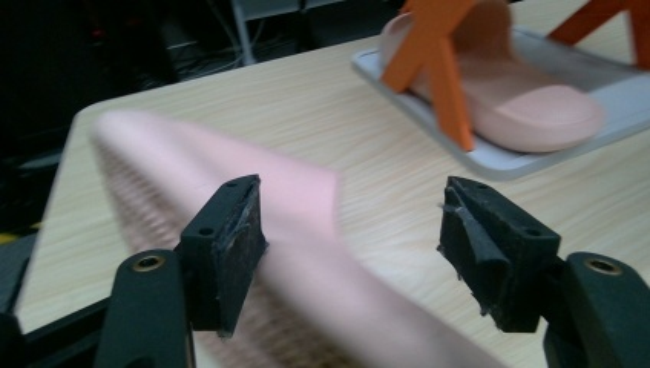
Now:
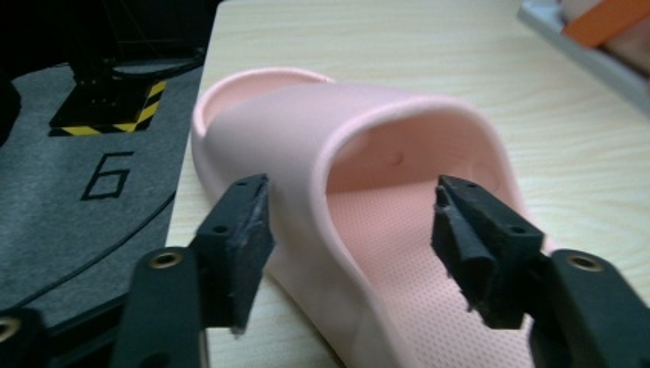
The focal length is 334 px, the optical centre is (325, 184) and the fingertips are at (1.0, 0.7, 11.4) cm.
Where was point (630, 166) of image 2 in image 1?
[424, 202]
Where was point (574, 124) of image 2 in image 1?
[386, 170]
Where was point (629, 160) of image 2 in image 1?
[423, 196]
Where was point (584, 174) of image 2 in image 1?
[388, 219]
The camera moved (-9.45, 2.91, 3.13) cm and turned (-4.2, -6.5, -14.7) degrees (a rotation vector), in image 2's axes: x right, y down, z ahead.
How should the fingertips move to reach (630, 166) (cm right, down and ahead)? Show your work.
Match in image 1: (424, 202)
Lens distortion: small
Without the rotation = (424, 202) rotated by (4.2, 6.5, 14.7) degrees = (461, 208)
Shift in x = 461 - 630 = -169 px
Pixels from centre = 461 - 325 = 136 px
Depth = (focal length * move right - pixels from centre * move ahead) / shift = (334 * (-9.45) - 136 * 3.13) / (-169) = (-3156.3 - 425.68) / (-169) = -3581.98 / (-169) = 21.2 cm
Right of the camera: about 19.6 cm
Down from the camera: about -1.2 cm
Offset = (right, down, depth) - fingertips = (19.6, -1.2, 21.2) - (1.0, 0.7, 11.4) = (18.6, -1.9, 9.8) cm
Between the fingers? no
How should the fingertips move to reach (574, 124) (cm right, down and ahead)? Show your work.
Match in image 1: (386, 170)
Lens distortion: small
Without the rotation = (386, 170) rotated by (4.2, 6.5, 14.7) degrees = (431, 166)
Shift in x = 431 - 574 = -143 px
Pixels from centre = 431 - 325 = 106 px
Depth = (focal length * move right - pixels from centre * move ahead) / shift = (334 * (-9.45) - 106 * 3.13) / (-143) = (-3156.3 - 331.78) / (-143) = -3488.08 / (-143) = 24.4 cm
Right of the camera: about 18.4 cm
Down from the camera: about -4.4 cm
Offset = (right, down, depth) - fingertips = (18.4, -4.4, 24.4) - (1.0, 0.7, 11.4) = (17.4, -5.1, 13.0) cm
Between the fingers? no
